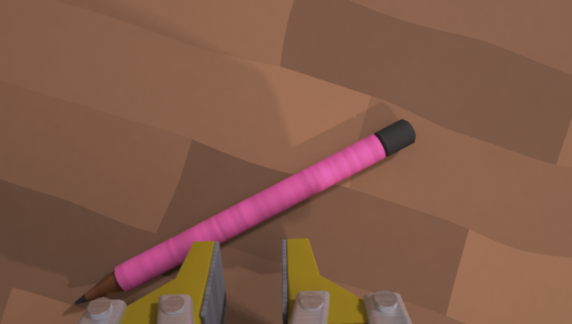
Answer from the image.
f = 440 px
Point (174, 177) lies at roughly 0.130 metres from the camera.
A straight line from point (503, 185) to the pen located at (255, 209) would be 0.077 metres long.
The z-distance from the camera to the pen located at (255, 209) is 0.124 metres.
